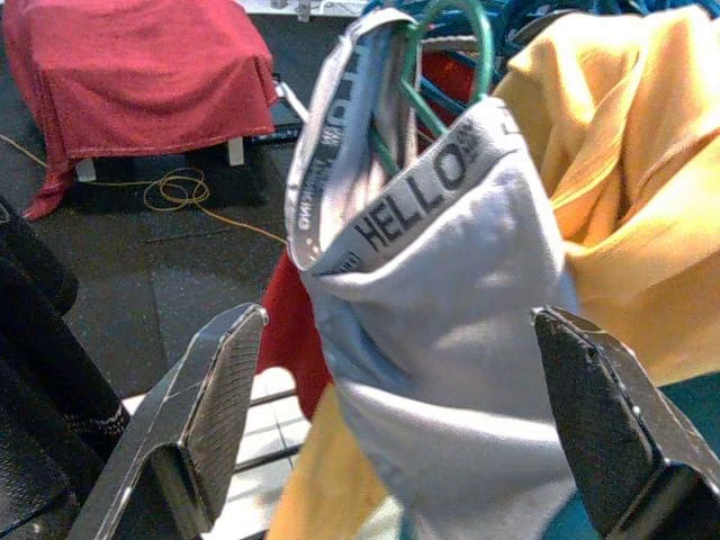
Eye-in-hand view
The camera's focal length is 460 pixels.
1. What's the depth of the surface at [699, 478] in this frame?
64 mm.
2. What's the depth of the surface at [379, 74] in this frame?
262 mm.
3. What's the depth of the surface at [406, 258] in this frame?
191 mm.
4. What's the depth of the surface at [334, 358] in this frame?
275 mm.
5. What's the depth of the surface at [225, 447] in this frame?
82 mm.
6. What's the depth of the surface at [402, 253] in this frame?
199 mm.
